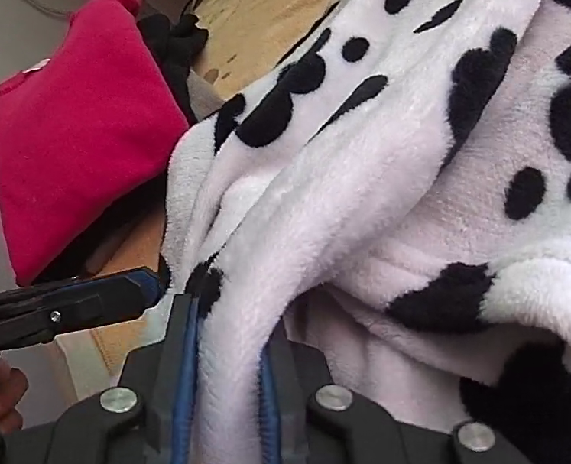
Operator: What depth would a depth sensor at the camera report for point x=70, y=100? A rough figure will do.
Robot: 31 centimeters
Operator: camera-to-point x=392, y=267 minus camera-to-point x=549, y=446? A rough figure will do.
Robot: 4 centimeters
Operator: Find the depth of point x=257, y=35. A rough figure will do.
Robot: 41 centimeters
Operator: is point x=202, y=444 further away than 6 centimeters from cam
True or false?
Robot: True
